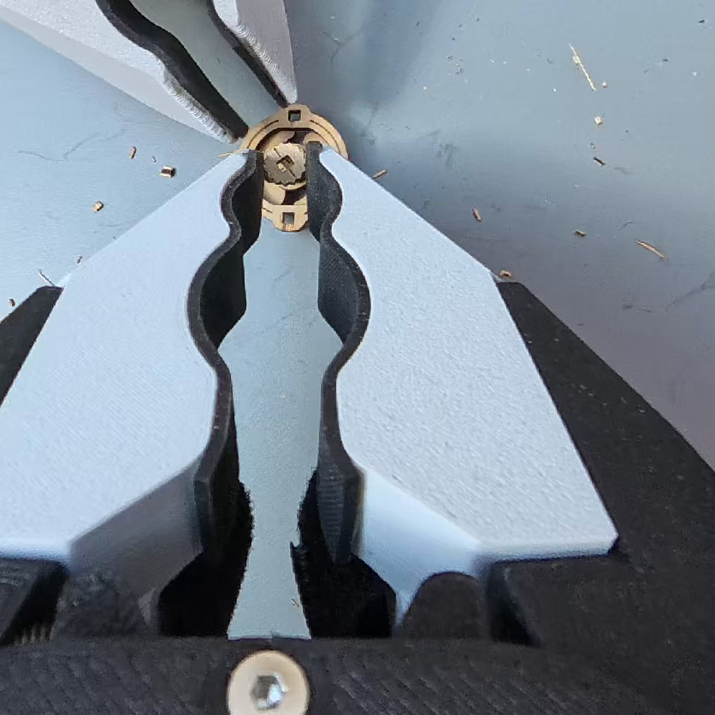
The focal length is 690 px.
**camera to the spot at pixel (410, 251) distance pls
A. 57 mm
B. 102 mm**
B

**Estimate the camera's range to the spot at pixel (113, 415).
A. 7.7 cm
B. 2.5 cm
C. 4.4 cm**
A

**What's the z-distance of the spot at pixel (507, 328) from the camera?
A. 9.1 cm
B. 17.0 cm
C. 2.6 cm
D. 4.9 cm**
A

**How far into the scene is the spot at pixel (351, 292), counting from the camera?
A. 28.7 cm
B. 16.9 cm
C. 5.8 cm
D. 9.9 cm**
D

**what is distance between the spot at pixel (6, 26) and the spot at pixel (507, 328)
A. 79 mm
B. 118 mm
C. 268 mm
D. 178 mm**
D

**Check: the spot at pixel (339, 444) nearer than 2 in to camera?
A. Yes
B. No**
B

